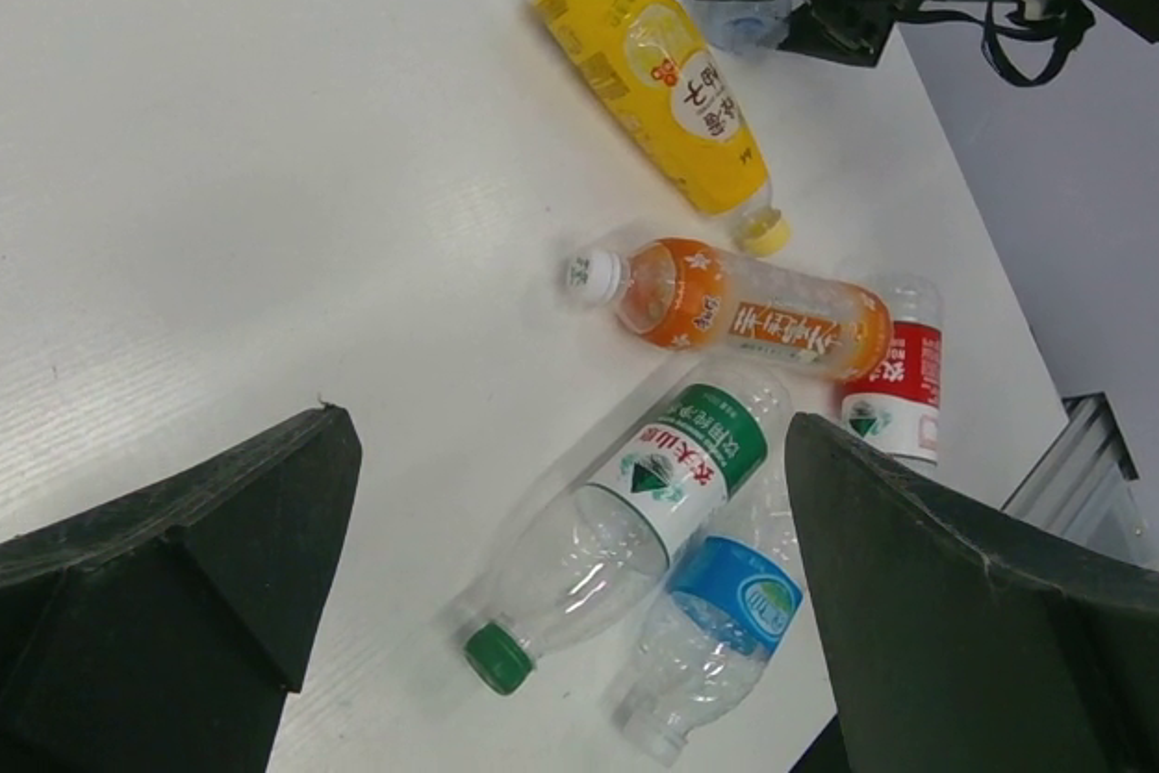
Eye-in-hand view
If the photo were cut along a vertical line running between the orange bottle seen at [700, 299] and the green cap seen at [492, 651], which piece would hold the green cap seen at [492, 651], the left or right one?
left

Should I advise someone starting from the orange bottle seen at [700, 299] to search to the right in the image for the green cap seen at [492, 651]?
no

